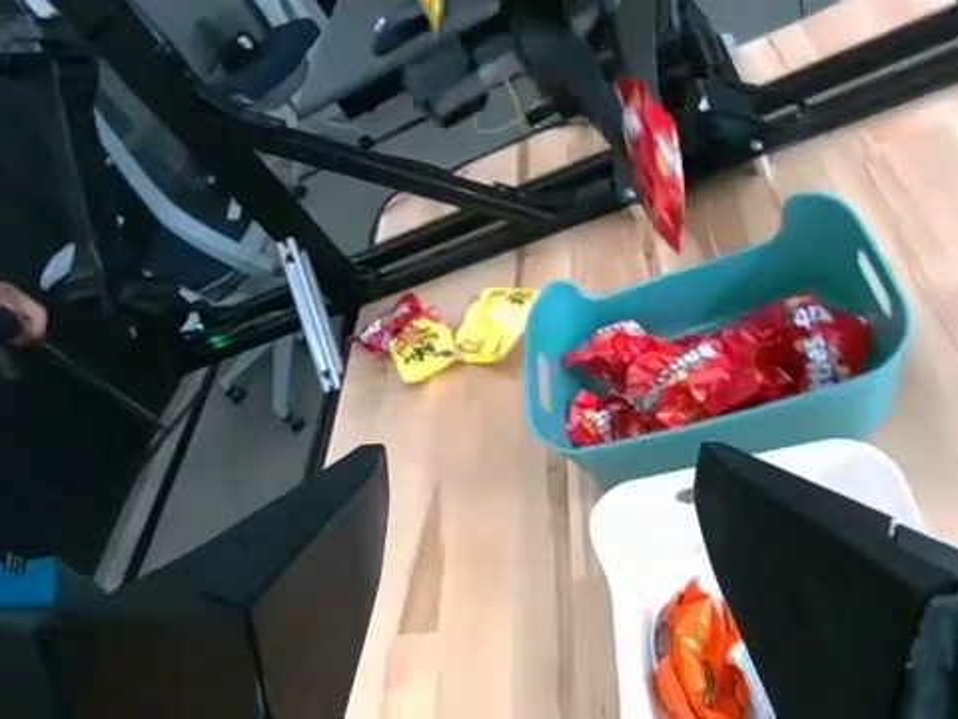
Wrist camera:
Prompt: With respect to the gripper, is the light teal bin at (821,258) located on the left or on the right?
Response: Right

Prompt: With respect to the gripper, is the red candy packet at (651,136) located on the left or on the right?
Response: Right

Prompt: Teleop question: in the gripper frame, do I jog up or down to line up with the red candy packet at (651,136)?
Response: Up

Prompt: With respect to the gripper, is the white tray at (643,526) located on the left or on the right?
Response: Right

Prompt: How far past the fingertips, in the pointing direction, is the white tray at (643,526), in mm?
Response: 189 mm

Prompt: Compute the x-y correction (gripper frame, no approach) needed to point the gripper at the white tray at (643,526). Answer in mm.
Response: 69 mm to the right, 143 mm down

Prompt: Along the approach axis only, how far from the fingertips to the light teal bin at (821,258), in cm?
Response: 30.2 cm

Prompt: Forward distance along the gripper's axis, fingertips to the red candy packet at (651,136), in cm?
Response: 22.9 cm

